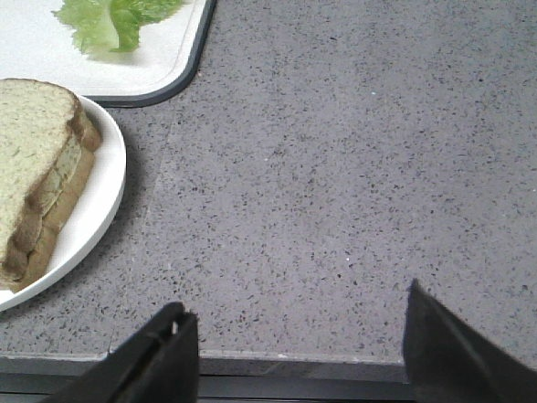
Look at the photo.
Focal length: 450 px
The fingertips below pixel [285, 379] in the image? no
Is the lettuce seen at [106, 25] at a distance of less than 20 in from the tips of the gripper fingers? yes
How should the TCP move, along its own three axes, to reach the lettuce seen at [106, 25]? 6.1 in left, 3.2 in up and 11.9 in forward
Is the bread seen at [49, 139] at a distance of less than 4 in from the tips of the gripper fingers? no
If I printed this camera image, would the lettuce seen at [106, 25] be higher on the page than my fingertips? yes
